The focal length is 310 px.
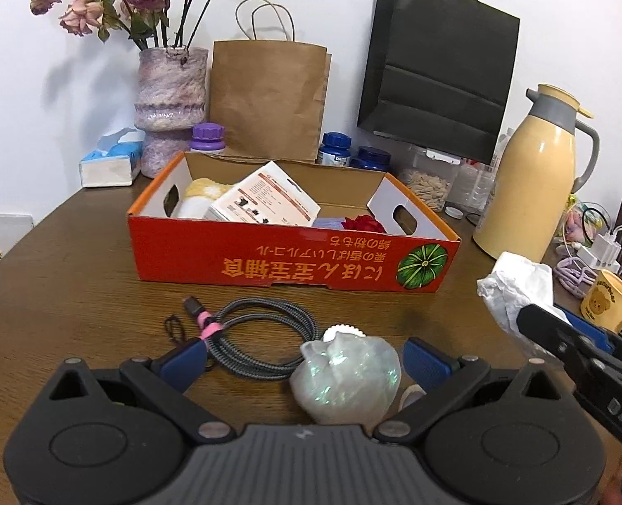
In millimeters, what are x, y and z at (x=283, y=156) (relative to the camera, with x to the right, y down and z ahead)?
(-50, -174, 541)

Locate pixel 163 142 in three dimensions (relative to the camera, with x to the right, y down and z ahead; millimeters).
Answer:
(-259, -196, 475)

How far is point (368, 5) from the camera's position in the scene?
46.1 cm

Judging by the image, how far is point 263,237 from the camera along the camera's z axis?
263 millimetres

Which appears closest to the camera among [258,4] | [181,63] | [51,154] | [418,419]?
[418,419]

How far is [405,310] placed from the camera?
1.005 ft

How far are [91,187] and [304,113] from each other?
16.21 inches

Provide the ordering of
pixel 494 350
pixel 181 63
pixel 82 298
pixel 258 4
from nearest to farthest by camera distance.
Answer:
pixel 82 298, pixel 494 350, pixel 181 63, pixel 258 4

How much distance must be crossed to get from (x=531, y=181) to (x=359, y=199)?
29.2 centimetres

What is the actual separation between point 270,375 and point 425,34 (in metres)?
0.56

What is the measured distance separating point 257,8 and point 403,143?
1.300 ft

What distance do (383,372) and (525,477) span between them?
13.6 centimetres

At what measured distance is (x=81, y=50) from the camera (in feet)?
1.41

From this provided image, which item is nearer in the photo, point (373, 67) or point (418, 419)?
point (418, 419)

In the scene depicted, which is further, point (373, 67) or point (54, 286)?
point (373, 67)

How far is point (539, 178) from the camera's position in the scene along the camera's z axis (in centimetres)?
36.9

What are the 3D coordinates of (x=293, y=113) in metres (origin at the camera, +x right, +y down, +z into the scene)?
(-0.029, -0.245, 0.505)

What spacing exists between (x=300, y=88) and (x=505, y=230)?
0.42 meters

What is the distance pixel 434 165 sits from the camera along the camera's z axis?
540 millimetres

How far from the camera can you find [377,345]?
0.18m

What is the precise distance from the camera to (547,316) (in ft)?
0.45

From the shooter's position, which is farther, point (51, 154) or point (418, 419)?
point (51, 154)

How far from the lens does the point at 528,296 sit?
160 millimetres
